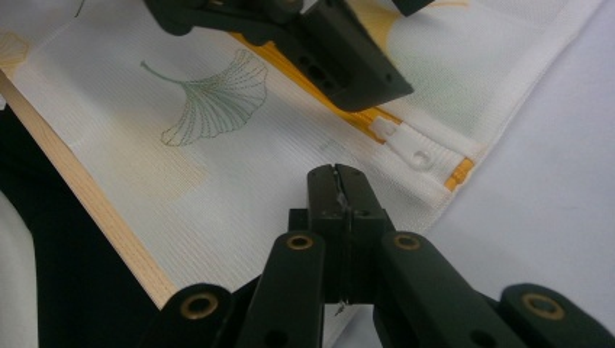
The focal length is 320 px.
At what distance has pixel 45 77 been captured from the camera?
0.157 metres

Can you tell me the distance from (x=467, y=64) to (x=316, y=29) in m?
0.071

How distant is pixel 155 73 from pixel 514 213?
155mm

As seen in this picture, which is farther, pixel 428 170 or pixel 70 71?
pixel 70 71

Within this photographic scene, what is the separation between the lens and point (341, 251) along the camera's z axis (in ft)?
0.210

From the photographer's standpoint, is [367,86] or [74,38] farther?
[74,38]

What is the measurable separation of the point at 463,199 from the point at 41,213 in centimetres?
29.9

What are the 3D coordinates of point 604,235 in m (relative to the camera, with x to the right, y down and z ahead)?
(0.091, 0.019, 0.096)

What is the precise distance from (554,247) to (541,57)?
7.2 centimetres

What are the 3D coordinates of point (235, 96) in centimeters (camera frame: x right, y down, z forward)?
(-3.0, -3.3, 13.3)

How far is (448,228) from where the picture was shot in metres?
0.102

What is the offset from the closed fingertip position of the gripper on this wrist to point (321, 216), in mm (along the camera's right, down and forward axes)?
(-6, 2, -48)

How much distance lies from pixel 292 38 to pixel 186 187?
7.0 cm

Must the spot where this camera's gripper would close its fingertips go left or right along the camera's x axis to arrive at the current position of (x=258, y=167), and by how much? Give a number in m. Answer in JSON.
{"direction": "left", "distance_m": 0.027}

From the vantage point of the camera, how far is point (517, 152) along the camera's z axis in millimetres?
108

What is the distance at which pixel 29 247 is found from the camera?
24.6cm

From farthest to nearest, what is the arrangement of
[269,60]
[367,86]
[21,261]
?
[21,261] → [269,60] → [367,86]

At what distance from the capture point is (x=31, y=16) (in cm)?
17.8

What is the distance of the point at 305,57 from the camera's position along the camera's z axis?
9.2 centimetres

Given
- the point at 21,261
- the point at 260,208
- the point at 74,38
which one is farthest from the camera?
the point at 21,261

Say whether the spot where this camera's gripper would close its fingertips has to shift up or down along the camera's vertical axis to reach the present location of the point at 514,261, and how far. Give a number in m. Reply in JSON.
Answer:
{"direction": "down", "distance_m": 0.021}

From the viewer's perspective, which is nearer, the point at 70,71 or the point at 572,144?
the point at 572,144

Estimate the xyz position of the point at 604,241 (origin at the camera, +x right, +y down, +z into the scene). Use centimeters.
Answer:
(9.0, 2.1, 9.5)

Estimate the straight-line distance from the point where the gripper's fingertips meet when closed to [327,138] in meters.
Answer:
0.021

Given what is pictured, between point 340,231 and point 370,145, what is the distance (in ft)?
0.189

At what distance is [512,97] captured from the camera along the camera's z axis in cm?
11.5

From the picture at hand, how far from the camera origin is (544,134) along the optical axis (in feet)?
0.359
